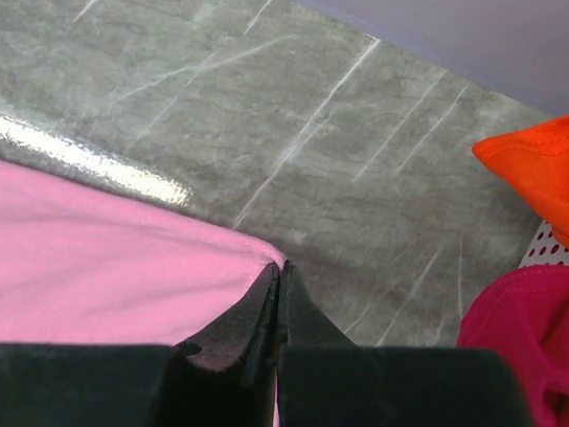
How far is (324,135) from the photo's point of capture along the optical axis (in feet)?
0.826

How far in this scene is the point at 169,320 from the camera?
0.252 m

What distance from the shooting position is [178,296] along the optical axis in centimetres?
25.2

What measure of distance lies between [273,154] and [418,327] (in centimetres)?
13.9

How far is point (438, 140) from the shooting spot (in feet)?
0.833

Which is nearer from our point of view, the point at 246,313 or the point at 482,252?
the point at 246,313

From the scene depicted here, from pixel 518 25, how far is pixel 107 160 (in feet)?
0.836

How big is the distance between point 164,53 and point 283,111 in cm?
7.9

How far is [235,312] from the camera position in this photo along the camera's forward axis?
0.322ft

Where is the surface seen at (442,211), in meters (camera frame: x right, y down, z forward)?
(0.099, -0.001, 0.253)

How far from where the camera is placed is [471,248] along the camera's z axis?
0.253 m

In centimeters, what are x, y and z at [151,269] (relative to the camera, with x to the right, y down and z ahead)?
(-8.1, 3.4, 25.1)

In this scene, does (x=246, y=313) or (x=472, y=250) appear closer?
(x=246, y=313)

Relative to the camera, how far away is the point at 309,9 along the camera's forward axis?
25.3 cm

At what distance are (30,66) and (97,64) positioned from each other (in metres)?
0.039

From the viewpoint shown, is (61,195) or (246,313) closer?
(246,313)

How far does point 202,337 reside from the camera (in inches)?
3.28

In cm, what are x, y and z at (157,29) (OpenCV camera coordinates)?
(-7.6, -11.0, 24.9)

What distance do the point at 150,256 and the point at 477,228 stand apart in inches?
8.00

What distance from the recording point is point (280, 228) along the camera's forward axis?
0.250 m

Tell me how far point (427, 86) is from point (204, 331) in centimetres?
22.3
